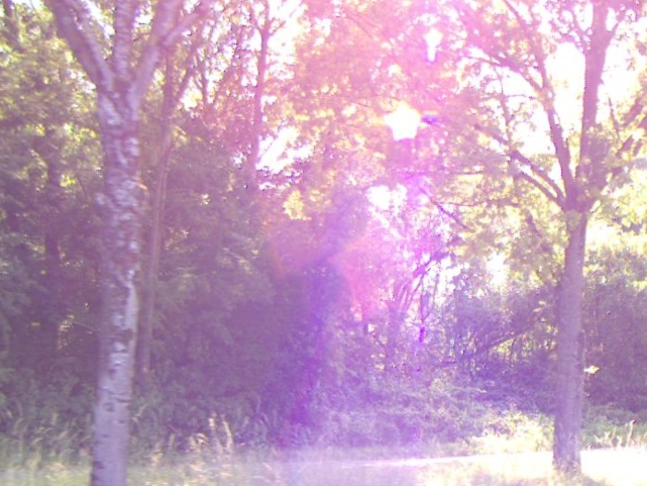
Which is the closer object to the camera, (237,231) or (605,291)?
(237,231)

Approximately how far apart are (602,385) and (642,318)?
18.1 feet

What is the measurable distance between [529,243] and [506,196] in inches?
95.6

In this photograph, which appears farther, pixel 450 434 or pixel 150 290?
pixel 450 434

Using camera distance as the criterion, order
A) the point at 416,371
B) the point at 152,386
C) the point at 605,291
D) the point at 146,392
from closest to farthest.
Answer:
the point at 146,392
the point at 152,386
the point at 416,371
the point at 605,291

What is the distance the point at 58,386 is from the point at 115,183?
1122cm

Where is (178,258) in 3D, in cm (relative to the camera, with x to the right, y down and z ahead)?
(-358, 41, 2539)

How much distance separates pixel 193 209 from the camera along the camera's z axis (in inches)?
976

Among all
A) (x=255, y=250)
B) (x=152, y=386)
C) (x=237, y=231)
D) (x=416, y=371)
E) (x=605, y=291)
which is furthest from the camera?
(x=605, y=291)

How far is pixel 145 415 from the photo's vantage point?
66.3 ft

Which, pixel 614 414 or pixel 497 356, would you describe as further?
pixel 497 356

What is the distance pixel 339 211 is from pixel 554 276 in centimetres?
692

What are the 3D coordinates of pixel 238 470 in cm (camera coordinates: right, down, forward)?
(-111, 285, 1292)

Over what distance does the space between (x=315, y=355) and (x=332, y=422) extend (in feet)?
5.53

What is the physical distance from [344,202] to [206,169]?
3.92 meters

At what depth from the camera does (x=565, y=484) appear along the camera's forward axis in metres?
12.8

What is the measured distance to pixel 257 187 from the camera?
29.9 meters

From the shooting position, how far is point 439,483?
1332 cm

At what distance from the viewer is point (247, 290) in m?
23.1

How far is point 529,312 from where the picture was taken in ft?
128

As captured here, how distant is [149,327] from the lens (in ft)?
75.4

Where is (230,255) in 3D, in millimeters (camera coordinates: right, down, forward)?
(-2359, 340, 26341)

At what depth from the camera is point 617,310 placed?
122 feet
